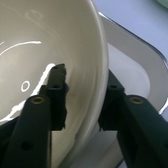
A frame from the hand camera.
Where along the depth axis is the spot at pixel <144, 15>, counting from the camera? I'd estimate 13.2 cm.
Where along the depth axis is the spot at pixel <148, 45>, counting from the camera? Roughly 10.9 cm.
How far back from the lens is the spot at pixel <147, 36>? Around 12.9 cm.
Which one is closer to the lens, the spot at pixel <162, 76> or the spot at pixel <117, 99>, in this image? Pretty sure it's the spot at pixel <117, 99>.
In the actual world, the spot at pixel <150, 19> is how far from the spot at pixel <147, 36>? About 1.5 cm apart.
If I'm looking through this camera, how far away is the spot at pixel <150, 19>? Maybe 13.1 cm.
